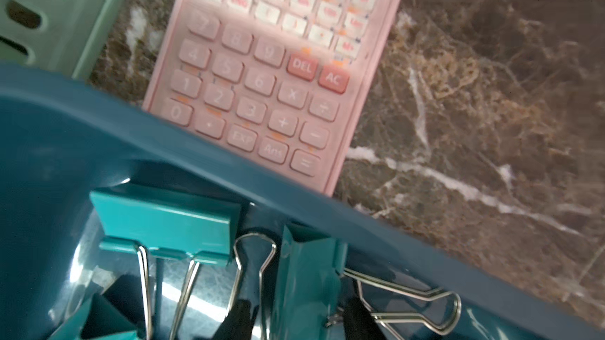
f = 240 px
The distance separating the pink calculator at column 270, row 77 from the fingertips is 8.7 cm.
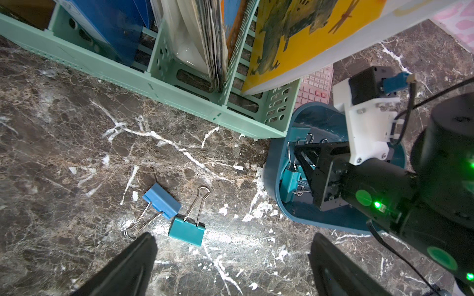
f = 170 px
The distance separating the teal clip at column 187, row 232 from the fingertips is 18.0 cm.
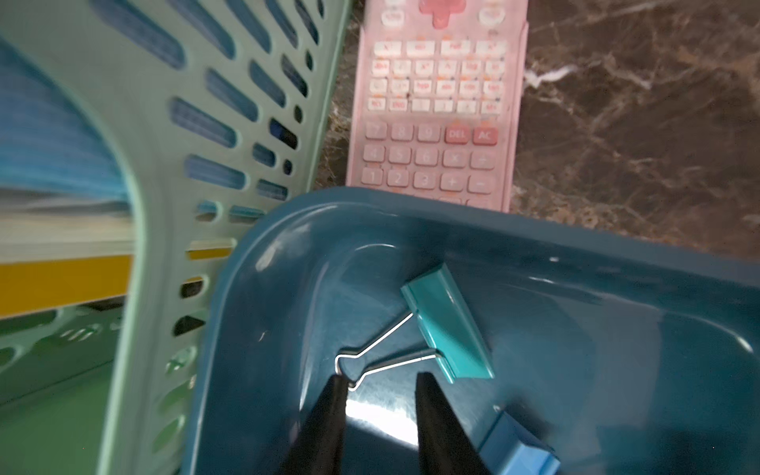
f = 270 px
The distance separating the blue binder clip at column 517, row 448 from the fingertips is 8.1 cm.
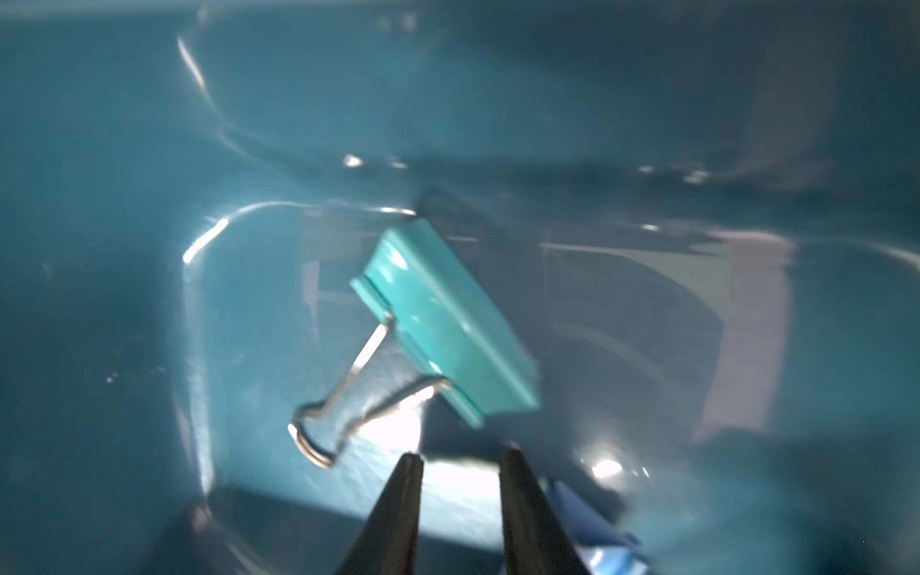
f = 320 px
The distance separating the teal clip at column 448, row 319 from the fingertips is 4.3 cm.
